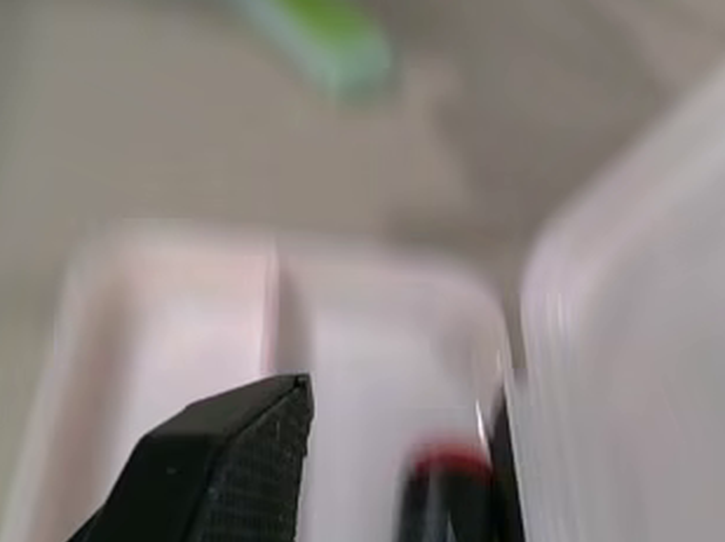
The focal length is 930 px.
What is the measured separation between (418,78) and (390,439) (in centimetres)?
13.2

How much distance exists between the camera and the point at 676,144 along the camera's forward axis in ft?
0.650

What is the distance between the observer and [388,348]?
0.770ft

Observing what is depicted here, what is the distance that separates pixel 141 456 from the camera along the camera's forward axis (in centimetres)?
7.7

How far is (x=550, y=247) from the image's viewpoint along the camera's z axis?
22.7cm

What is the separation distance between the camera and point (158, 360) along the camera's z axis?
22.4cm

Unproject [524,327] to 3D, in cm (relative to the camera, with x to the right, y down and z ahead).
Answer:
(4.1, 1.4, 23.3)

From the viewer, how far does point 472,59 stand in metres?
0.312

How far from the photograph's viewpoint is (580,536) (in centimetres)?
18.6

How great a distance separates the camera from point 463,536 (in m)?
0.191

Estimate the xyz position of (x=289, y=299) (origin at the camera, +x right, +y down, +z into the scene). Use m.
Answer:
(-0.018, 0.007, 0.240)

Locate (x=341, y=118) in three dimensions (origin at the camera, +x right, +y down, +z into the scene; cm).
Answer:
(-0.6, -4.6, 28.6)

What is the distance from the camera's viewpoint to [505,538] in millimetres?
197
